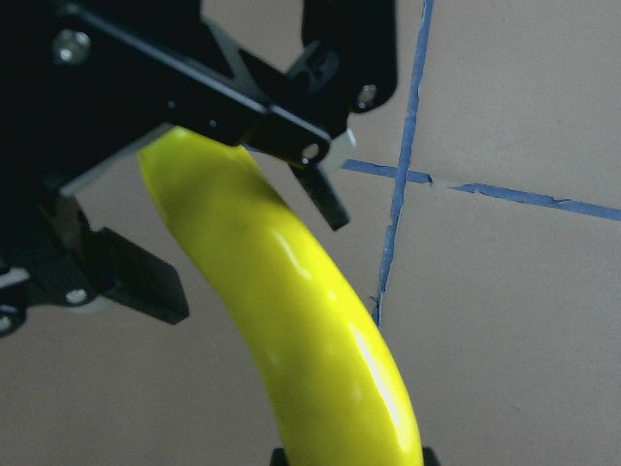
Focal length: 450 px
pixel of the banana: (x=292, y=292)
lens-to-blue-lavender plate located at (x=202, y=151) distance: blue-lavender plate not found
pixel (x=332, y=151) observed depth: 5.0 inches
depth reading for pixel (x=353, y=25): 4.3 inches
